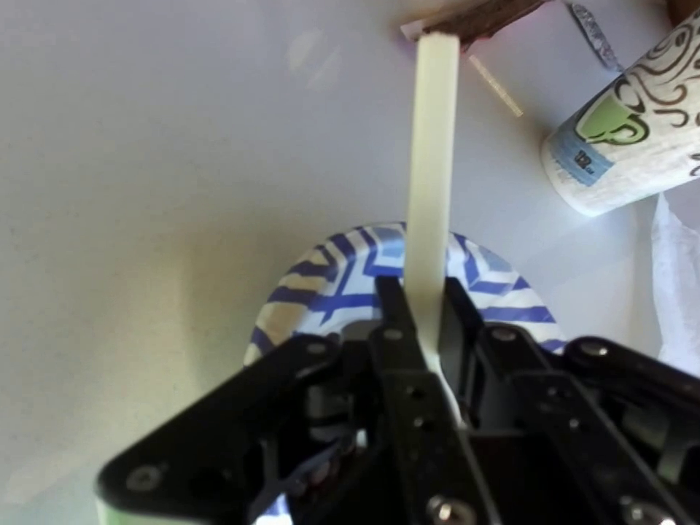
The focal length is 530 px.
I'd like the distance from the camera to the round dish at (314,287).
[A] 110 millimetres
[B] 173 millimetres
[B] 173 millimetres
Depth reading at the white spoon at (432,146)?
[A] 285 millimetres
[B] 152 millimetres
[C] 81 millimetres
[B] 152 millimetres
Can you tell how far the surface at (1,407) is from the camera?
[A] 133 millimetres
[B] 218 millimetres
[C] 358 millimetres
[A] 133 millimetres
